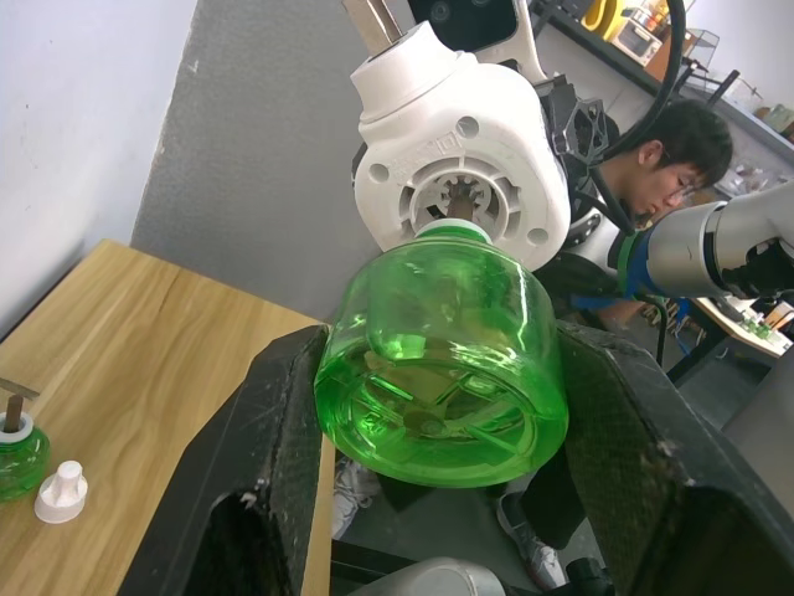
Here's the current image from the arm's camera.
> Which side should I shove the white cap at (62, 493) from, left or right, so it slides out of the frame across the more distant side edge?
left
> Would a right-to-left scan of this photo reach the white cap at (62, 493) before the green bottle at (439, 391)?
no
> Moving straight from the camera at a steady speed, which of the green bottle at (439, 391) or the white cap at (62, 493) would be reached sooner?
the green bottle
